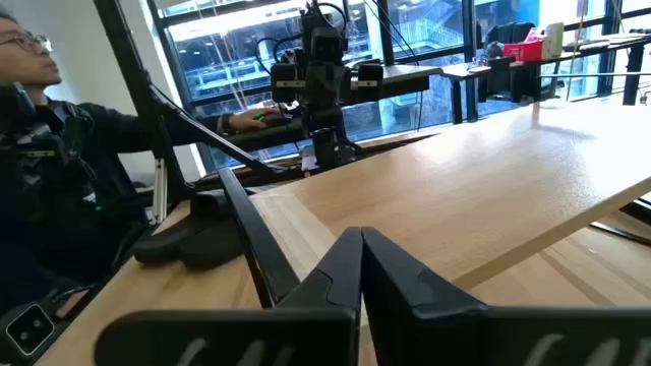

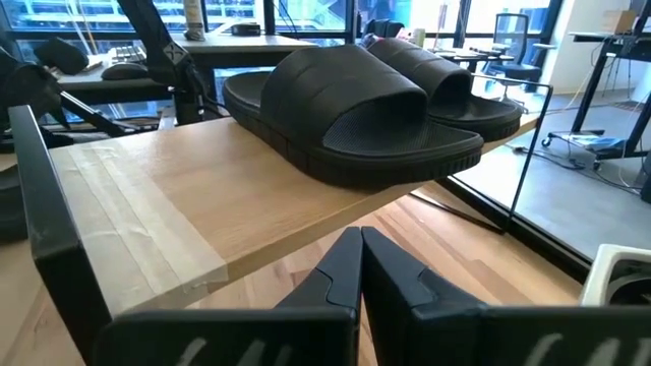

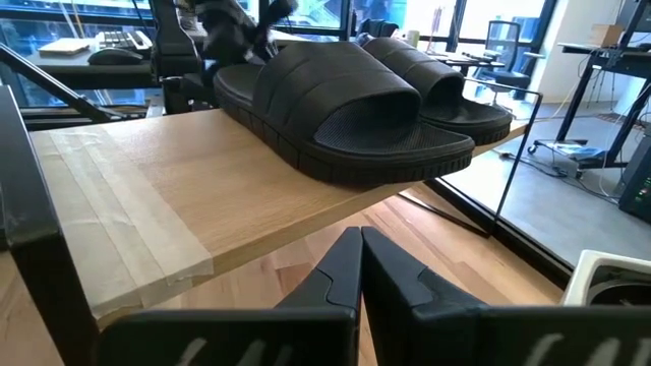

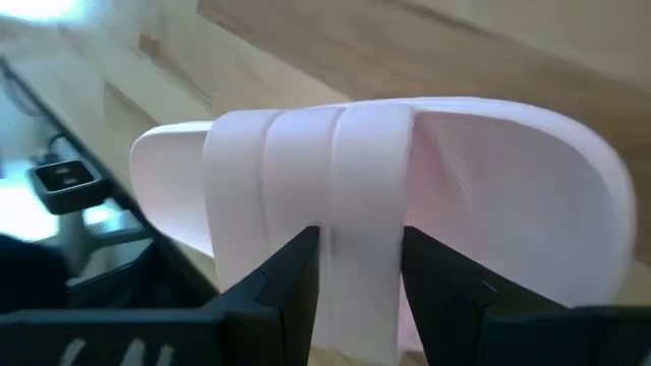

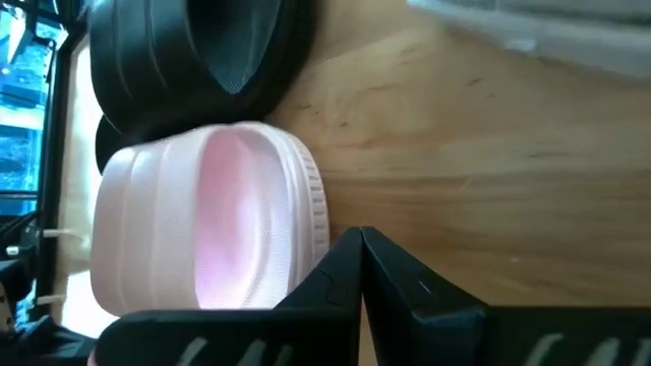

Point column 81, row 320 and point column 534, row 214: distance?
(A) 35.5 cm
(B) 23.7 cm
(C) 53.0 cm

C

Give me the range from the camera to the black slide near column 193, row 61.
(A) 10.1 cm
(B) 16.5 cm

B

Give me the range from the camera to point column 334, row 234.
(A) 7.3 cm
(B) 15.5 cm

B

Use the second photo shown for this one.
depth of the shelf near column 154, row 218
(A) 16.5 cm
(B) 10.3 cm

A

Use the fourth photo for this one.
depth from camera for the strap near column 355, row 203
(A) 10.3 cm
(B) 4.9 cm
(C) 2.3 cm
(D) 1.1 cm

A

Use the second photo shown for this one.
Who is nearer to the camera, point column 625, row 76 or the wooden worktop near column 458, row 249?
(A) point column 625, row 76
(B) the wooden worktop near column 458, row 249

B

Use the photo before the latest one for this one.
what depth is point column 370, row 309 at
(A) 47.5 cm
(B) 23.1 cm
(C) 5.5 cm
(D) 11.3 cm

D

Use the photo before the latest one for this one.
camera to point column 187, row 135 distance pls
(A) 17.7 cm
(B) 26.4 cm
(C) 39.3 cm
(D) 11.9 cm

A

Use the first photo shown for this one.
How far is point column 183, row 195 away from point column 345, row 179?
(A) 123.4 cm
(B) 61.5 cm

B

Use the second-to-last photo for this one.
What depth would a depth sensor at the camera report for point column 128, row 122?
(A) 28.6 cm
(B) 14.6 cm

A

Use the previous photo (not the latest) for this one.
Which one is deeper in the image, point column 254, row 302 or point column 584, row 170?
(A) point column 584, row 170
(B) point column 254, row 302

A

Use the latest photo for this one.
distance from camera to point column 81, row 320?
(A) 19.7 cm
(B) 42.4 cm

B

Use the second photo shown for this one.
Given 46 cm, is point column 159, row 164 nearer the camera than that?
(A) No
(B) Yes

B

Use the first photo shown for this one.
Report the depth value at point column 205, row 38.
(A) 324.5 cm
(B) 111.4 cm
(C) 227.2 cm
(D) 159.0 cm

A

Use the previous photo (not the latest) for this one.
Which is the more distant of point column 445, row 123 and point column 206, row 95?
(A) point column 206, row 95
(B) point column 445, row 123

A

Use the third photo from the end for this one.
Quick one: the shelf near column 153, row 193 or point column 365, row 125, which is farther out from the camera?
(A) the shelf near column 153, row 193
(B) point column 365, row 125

B

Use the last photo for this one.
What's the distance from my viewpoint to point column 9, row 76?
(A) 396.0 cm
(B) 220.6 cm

B

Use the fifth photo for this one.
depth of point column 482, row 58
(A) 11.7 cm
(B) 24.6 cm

A

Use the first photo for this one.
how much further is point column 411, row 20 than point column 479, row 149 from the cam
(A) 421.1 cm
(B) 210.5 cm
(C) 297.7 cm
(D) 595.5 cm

C

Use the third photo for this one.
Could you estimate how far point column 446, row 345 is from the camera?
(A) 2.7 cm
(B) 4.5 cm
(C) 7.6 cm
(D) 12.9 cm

B

